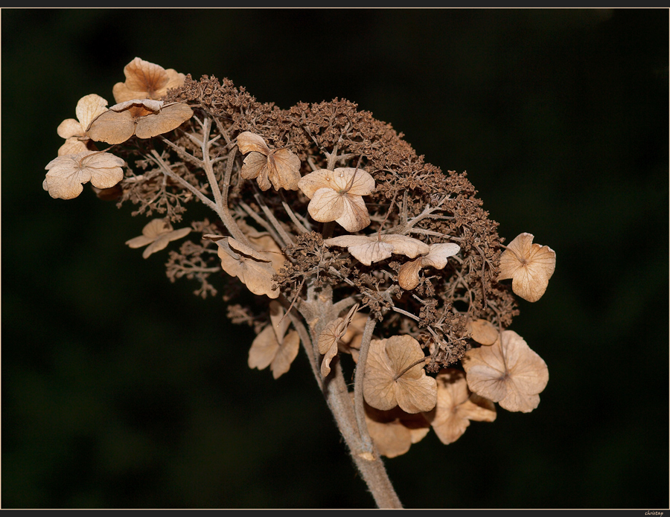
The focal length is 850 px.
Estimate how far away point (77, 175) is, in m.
0.249
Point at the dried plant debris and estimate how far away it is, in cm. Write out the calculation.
Location: (321, 243)
Edge pixels: (83, 98), (545, 384)
Span in the image = √((545 - 83)² + (384 - 98)²) = 543 px
Real span ≈ 16.6 cm
Depth = focal length · real span / span in the image = 850 · 16.6 / 543 = 26.0 cm
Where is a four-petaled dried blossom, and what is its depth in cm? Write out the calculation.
Location: (138, 120)
Edge pixels: (86, 131), (192, 110)
Span in the image = √((192 - 86)² + (131 - 110)²) = 108 px
Real span ≈ 3.1 cm
Depth = focal length · real span / span in the image = 850 · 3.1 / 108 = 24.4 cm
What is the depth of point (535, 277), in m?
0.252
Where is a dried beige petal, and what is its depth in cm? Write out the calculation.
Location: (379, 246)
Edge pixels: (324, 244), (429, 248)
Span in the image = √((429 - 324)² + (248 - 244)²) = 105 px
Real span ≈ 2.9 cm
Depth = focal length · real span / span in the image = 850 · 2.9 / 105 = 23.5 cm
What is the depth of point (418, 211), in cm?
25.8
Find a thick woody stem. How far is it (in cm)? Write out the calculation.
Location: (344, 402)
Edge pixels: (308, 288), (383, 506)
Span in the image = √((383 - 308)² + (506 - 288)²) = 231 px
Real span ≈ 7.6 cm
Depth = focal length · real span / span in the image = 850 · 7.6 / 231 = 28.0 cm
